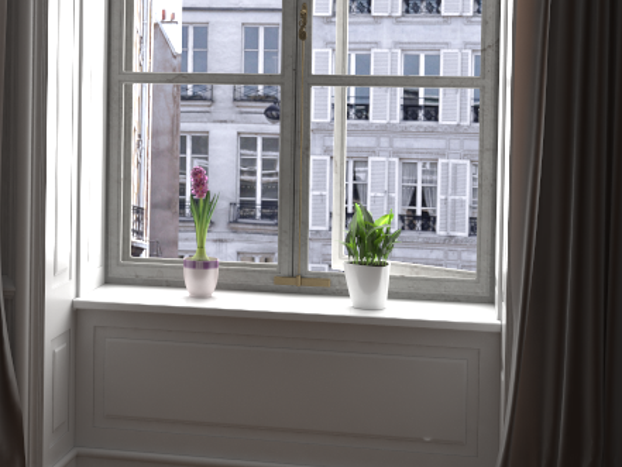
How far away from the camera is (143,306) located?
4.38 m

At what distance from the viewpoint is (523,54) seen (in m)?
3.73

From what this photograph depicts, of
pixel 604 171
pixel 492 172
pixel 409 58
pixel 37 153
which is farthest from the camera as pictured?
pixel 409 58

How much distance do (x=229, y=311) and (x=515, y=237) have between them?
1.07 metres

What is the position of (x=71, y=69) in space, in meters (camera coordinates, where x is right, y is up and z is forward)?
(-0.84, 0.57, 4.28)

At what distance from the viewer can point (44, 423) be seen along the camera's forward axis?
4164 millimetres

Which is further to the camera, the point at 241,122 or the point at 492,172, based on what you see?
the point at 241,122

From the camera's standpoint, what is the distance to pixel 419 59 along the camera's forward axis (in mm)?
7379

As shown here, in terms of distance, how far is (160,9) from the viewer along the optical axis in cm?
739

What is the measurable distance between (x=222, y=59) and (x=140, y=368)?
3.37m

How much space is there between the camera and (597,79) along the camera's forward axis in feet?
12.0

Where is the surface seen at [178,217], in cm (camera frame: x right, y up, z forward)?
(-80, 9, 755)

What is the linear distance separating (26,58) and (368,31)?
3722 mm

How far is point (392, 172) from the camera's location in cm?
748

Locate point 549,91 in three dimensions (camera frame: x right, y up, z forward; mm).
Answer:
(699, 424, 3752)

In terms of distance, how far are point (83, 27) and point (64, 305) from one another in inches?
38.7

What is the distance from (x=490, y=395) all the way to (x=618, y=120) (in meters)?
1.11

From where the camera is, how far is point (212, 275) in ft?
14.8

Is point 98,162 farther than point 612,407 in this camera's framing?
Yes

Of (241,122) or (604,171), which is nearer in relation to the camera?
(604,171)

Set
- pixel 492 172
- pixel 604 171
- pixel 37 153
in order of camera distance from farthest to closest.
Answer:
pixel 492 172
pixel 37 153
pixel 604 171

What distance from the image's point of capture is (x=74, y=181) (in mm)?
4362

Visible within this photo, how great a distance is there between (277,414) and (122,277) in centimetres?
82
